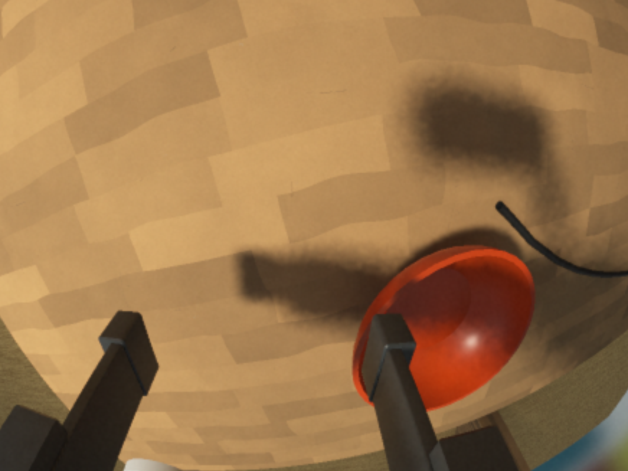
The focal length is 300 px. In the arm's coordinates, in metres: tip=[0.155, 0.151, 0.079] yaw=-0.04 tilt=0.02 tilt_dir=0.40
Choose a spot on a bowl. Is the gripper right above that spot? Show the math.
Bowl: pixel (455, 319)
Going straight down, the gripper lands at: (262, 265)
Error right in the picture ≈ 0.115 m
Error up in the picture ≈ -0.037 m
Picture right, in the arm's axes = (cos(yaw), sin(yaw)) = (cos(-0.04), sin(-0.04)) = (0.999, -0.040)
Picture up, in the arm's axes = (-sin(yaw), cos(yaw)) = (0.040, 0.999)
Move = error right × picture right + error up × picture up = 0.115 × (0.999, -0.040) + (-0.037) × (0.040, 0.999) = (0.113, -0.042) m
New position = tip + move = (0.155, 0.151) + (0.113, -0.042) = (0.268, 0.109) m
Distance to move = √(0.113² + (-0.042)²) = 0.121 m
Lined up (within 0.02 m)? 0.121 ≥ 0.02, so no
